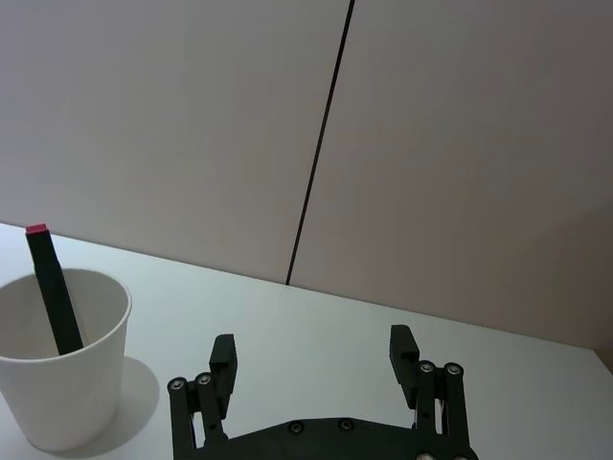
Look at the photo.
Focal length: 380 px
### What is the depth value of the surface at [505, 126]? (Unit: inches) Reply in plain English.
Roughly 18.4 inches from the viewpoint.

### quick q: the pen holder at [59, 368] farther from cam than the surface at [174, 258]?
no

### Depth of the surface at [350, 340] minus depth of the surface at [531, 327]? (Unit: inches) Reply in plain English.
Approximately -3.6 inches.

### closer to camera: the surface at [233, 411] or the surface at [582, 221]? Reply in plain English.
The surface at [233, 411].

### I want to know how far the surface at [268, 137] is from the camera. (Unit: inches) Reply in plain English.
The depth is 19.3 inches.

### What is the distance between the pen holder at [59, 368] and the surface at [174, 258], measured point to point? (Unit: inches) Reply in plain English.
Estimated: 13.1 inches.

